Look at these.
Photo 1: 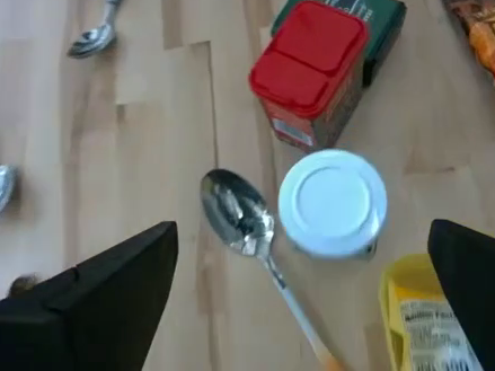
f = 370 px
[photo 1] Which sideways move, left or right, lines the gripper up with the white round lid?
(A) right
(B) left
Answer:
A
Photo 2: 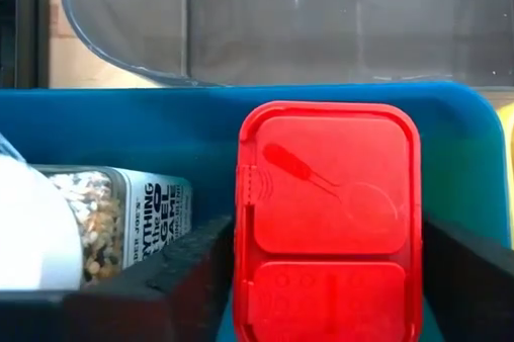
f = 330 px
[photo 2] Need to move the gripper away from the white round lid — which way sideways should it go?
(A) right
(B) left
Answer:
A
